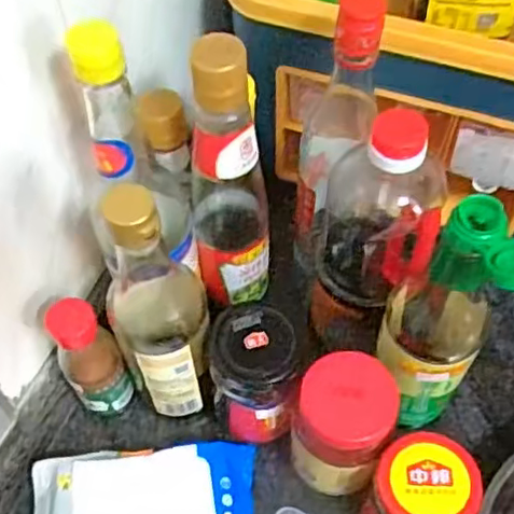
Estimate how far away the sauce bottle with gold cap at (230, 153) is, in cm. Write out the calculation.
Endpoints: (219, 33), (235, 303)
True size ≈ 19.7 cm
Size in pixels = √((235 - 219)² + (303 - 33)²) = 270 px
Focal length ≈ 670 px
Depth = focal length · true size / size in pixels = 670 · 19.7 / 270 = 48.9 cm
